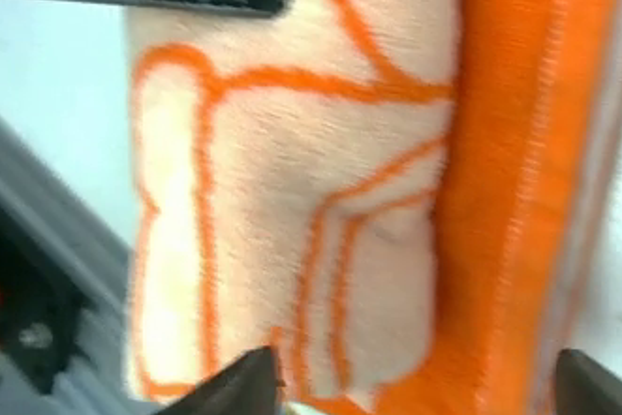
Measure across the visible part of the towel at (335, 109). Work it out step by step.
Physical span ~ 7.7 cm
Edges: (133, 92), (449, 120)
Span in pixels = sqrt((449 - 133)**2 + (120 - 92)**2) = 317 px
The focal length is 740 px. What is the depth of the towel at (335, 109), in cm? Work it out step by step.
Distance from the camera = focal length * physical span / span in pixels = 740 * 7.7 / 317 = 18.0 cm
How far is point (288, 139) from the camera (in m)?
0.168
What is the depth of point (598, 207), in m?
0.207
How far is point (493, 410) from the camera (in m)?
0.214
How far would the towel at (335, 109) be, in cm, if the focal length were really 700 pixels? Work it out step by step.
Distance from the camera = focal length * physical span / span in pixels = 700 * 7.7 / 317 = 17.0 cm
